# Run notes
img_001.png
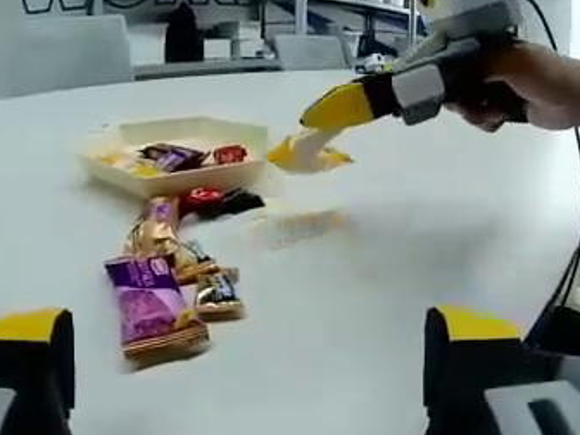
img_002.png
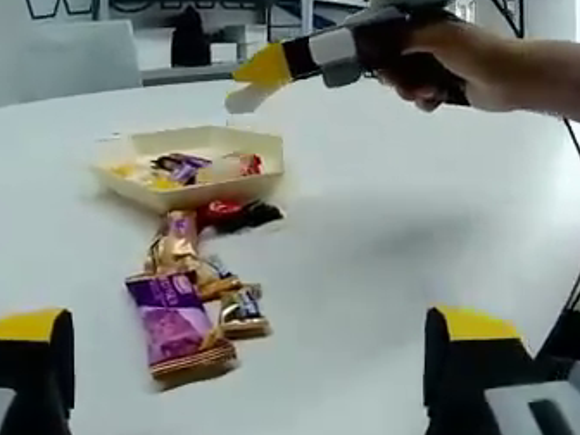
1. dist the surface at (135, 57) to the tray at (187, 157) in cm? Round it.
From the surface at (135, 57) to the tray at (187, 157) it is 103 cm.
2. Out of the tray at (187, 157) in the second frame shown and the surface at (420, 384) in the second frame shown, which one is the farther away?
From the camera's viewpoint, the farther of the tray at (187, 157) in the second frame shown and the surface at (420, 384) in the second frame shown is the tray at (187, 157) in the second frame shown.
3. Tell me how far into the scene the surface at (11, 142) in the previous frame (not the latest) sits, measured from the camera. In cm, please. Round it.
The distance from the camera to the surface at (11, 142) in the previous frame (not the latest) is 45 cm.
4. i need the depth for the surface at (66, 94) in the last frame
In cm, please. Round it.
The distance from the camera to the surface at (66, 94) in the last frame is 103 cm.
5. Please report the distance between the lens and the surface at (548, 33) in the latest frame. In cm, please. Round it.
Seen from the camera, the surface at (548, 33) in the latest frame lies at a depth of 360 cm.
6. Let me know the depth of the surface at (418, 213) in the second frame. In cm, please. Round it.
The camera is separated from the surface at (418, 213) in the second frame by 33 cm.
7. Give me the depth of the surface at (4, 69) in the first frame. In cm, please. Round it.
Seen from the camera, the surface at (4, 69) in the first frame lies at a depth of 179 cm.
